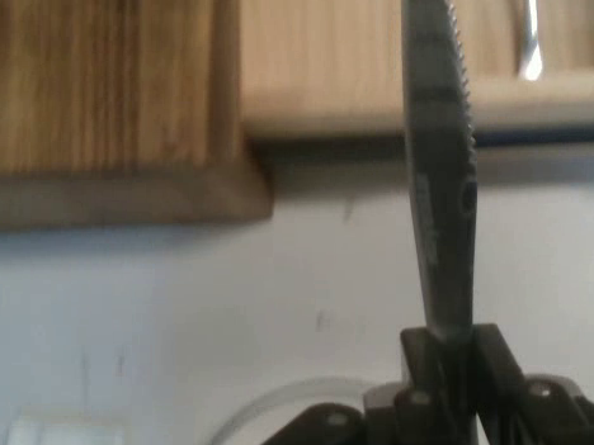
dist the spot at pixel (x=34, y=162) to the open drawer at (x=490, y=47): 29.1 cm
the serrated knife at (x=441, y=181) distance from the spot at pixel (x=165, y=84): 25.3 cm
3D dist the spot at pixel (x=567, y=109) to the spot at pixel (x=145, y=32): 21.9 cm
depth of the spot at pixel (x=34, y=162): 38.1 cm
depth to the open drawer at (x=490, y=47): 49.8 cm
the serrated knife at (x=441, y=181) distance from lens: 15.6 cm
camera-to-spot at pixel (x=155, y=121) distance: 38.0 cm
